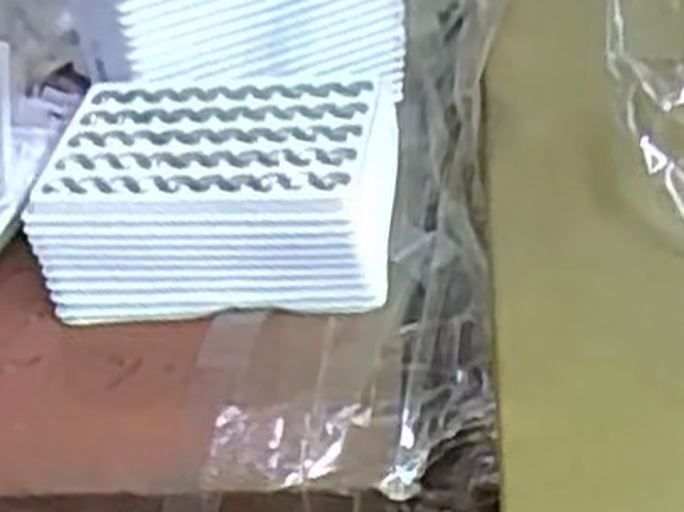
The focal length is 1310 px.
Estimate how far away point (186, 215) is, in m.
0.491
